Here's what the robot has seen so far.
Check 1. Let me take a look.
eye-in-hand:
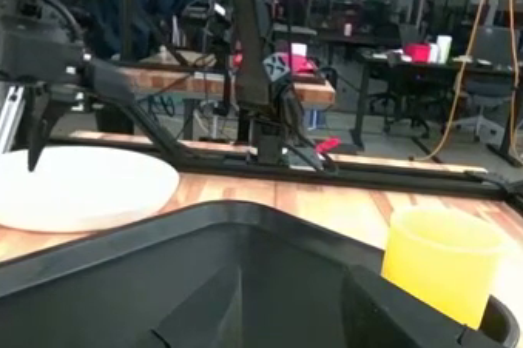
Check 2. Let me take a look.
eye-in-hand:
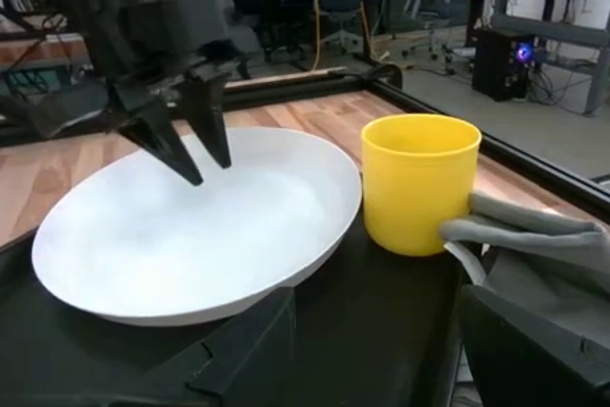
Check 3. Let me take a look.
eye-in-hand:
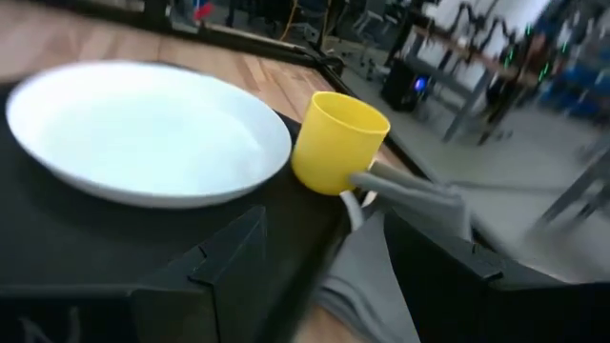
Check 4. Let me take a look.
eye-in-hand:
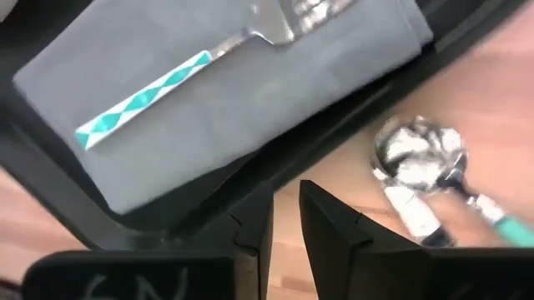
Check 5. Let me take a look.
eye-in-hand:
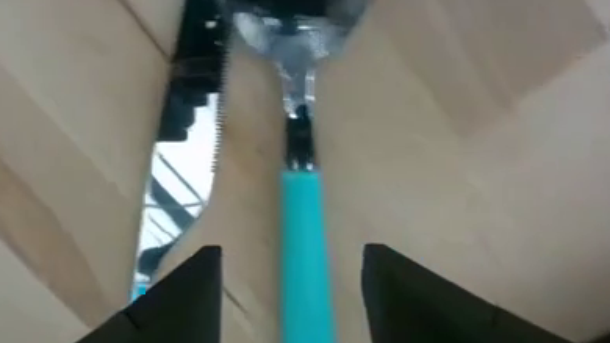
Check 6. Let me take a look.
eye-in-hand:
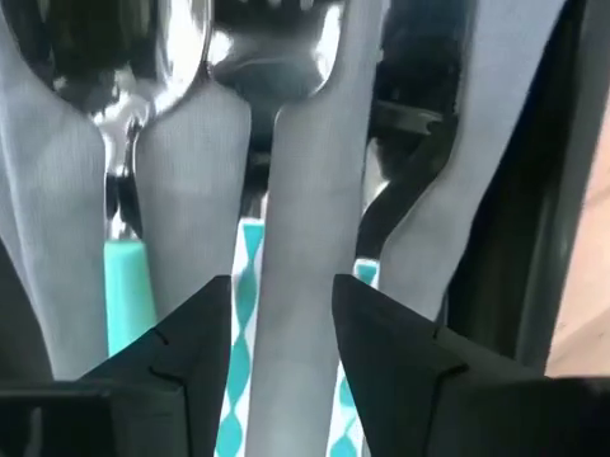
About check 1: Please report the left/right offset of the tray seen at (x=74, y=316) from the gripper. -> 6 inches left
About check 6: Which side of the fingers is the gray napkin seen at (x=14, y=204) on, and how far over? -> 3 inches left
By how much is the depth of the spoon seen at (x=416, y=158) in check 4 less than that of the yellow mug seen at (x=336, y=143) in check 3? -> 6 inches
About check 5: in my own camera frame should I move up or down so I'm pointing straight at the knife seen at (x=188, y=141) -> up
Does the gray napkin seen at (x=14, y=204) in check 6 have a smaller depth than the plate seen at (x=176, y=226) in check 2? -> yes
